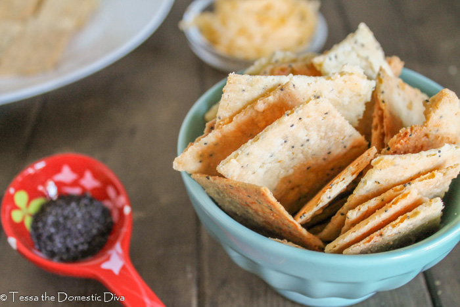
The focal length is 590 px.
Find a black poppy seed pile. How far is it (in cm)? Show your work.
Location: (71, 227)
Edges: (31, 236), (111, 218)
Apparent size = √((111 − 31)² + (236 − 218)²) = 82 px
Real size ≈ 3.3 cm
Depth = focal length × real size / apparent size = 590 × 3.3 / 82 = 23.7 cm
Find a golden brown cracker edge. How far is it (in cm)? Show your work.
Location: (256, 209)
Edges: (192, 175), (323, 246)
Apparent size = √((323 − 192)² + (246 − 175)²) = 149 px
Real size ≈ 4.8 cm
Depth = focal length × real size / apparent size = 590 × 4.8 / 149 = 19.0 cm
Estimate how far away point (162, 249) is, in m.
0.24
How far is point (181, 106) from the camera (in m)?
0.30
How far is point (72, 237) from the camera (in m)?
0.24
